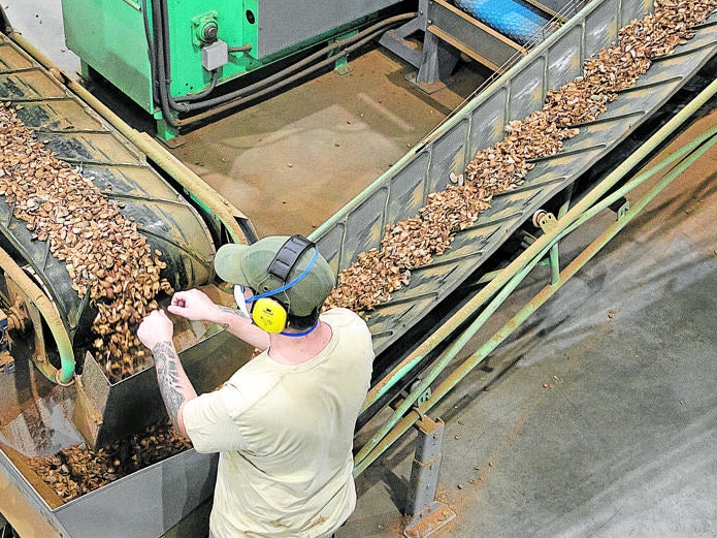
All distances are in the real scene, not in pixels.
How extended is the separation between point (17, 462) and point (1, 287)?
1.99 ft

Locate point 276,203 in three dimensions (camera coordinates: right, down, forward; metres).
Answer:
(-0.43, -0.34, 5.60)

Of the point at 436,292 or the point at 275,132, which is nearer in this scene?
the point at 436,292

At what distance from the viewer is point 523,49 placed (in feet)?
18.5

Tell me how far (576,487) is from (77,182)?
7.54 feet

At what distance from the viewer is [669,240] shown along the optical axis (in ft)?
18.1

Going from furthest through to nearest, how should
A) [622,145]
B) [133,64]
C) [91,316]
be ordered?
[133,64] > [622,145] > [91,316]

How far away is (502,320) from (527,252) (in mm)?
1213

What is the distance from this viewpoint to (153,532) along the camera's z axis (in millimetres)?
3226

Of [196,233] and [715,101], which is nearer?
[196,233]

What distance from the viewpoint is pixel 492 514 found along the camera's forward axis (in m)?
4.29

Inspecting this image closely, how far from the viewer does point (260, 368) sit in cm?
281

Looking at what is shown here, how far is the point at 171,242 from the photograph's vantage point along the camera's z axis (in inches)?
145

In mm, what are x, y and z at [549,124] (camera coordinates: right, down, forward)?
(785, -599, 4501)

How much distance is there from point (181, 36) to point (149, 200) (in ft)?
6.54

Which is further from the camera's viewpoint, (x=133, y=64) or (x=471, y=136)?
(x=133, y=64)

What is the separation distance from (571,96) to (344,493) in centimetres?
218

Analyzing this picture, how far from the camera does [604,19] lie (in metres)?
4.94

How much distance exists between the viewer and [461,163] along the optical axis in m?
4.46

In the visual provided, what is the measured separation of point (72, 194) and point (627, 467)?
8.12 ft

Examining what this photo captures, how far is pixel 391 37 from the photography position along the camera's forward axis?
6691mm

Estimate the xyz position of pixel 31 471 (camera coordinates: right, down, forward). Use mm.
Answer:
(-1032, 640, 3336)

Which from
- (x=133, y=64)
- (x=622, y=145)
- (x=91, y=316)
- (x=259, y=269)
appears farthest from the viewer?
(x=133, y=64)
